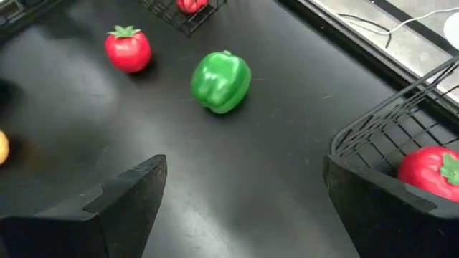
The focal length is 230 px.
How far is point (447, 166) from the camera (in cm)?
25.3
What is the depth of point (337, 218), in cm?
30.6
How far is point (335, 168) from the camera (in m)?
0.097
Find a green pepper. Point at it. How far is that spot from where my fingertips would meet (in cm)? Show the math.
Where the fingertips would meet: at (251, 166), depth ~ 10.9 cm
Green pepper: at (221, 80), depth ~ 32.0 cm
Ahead = object depth - fingertip depth = 32.0 - 10.9 = 21.1 cm
Right of the fingertips ~ -2.1 cm
Down from the fingertips ~ -8.2 cm
Distance = sqrt(ahead**2 + right**2 + down**2) = sqrt(21.1**2 + (-2.1)**2 + (-8.2)**2) = 22.7 cm
